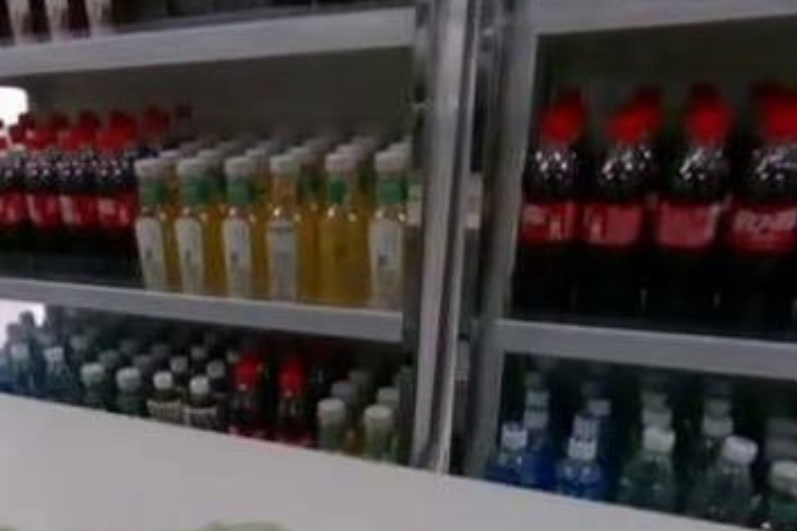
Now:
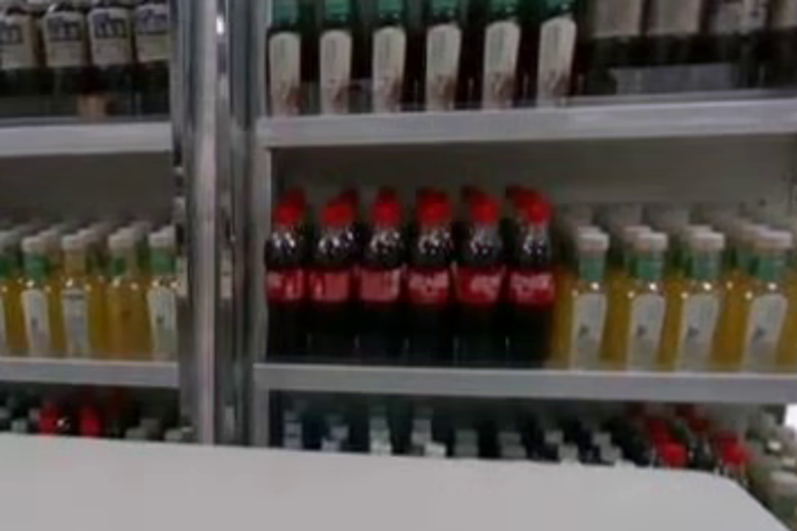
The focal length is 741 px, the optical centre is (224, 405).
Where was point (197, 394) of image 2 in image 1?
[418, 351]
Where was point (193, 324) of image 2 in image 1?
[421, 266]
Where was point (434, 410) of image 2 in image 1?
[733, 387]
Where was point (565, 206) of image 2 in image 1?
out of view
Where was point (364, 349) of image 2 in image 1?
[651, 308]
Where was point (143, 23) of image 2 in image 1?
out of view
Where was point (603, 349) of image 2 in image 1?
out of view
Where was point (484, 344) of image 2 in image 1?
out of view
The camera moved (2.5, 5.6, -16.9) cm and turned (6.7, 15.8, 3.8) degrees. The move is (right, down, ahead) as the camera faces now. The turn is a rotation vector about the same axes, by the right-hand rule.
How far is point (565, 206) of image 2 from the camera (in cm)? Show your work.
Match in image 1: out of view, so can't triangulate
Depth by eye ≈ 125.8 cm
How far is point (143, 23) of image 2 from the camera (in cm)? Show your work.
Match in image 1: out of view, so can't triangulate
Depth by eye ≈ 108.9 cm
